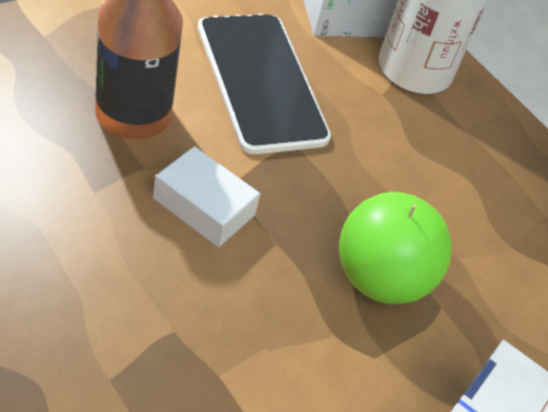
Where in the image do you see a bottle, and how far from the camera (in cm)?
[138,51], 58.9 cm

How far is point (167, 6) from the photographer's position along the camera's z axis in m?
0.59

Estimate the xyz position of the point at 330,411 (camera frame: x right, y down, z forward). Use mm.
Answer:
(34, 124, 544)

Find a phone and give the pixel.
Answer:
(262,84)

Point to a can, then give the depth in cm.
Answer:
[438, 10], 66.9 cm

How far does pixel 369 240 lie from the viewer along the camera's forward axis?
559 mm

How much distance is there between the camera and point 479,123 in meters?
0.73

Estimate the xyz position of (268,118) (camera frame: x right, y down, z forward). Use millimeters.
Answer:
(-4, -66, 680)

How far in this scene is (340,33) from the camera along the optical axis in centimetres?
76.5

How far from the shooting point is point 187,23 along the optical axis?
0.74m

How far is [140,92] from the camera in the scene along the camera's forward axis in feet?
2.03

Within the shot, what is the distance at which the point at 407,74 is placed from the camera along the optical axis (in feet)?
2.37

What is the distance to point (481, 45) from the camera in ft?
6.15
